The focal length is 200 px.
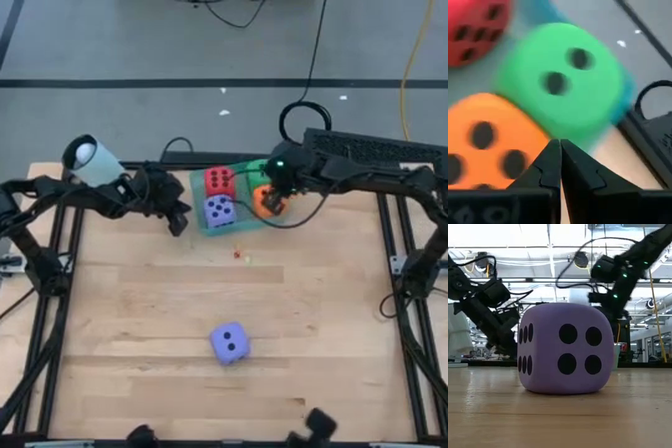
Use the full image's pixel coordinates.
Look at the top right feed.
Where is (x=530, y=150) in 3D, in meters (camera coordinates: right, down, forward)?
(-0.018, 0.024, 0.130)

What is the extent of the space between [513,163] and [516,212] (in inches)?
3.57

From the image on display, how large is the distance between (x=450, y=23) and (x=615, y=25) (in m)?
1.362

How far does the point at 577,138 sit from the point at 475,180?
68mm

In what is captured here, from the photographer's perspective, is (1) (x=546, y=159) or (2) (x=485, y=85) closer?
(1) (x=546, y=159)

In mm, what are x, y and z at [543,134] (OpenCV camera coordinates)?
(-11, 14, 135)

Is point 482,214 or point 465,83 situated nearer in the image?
point 482,214

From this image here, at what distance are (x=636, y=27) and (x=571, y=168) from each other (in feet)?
5.025

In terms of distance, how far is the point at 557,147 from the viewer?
0.318 ft

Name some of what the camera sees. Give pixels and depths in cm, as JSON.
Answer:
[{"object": "orange die", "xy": [473, 146], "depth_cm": 12.3}]

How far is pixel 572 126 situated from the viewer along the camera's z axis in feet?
0.434

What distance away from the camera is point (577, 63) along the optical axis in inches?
5.74

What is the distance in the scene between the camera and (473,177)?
11.9cm

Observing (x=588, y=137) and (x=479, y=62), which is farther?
(x=479, y=62)

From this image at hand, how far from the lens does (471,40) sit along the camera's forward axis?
186 mm

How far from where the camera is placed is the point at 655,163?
0.245 metres

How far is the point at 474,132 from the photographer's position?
0.408ft

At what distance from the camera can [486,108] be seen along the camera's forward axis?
0.129 meters
